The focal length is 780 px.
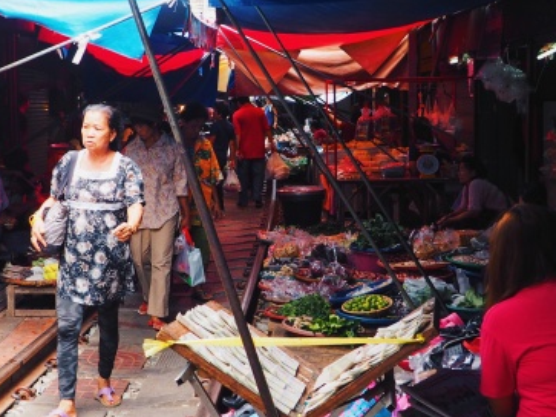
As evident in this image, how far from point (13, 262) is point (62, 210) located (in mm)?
3948

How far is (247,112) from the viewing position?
1527cm

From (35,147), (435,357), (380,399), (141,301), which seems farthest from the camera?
(35,147)

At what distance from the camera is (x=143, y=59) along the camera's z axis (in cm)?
994

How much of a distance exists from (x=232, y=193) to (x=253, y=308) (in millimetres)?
11797

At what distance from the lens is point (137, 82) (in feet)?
39.9

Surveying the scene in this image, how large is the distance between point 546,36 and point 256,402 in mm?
5361

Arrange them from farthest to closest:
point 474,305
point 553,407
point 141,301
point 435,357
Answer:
point 141,301 → point 474,305 → point 435,357 → point 553,407

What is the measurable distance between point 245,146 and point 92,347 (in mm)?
8683

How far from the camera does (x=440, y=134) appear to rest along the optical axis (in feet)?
43.8

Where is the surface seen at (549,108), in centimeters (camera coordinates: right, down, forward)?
(313, -118, 918)

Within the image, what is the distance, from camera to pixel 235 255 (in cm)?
1161

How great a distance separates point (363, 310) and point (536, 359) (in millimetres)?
3611

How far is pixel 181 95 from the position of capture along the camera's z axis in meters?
13.1

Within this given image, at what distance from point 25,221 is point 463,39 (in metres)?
6.18

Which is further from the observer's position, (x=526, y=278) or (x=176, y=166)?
(x=176, y=166)

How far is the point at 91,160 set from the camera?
5.74m

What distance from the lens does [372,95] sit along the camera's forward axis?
2125cm

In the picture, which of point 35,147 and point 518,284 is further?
point 35,147

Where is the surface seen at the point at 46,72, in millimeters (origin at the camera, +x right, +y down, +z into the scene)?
(-4244, -2485, 13842)

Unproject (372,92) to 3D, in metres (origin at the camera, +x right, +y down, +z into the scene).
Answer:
(2.55, -3.16, 21.07)

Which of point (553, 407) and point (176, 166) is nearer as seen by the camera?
point (553, 407)

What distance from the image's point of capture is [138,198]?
19.1 feet
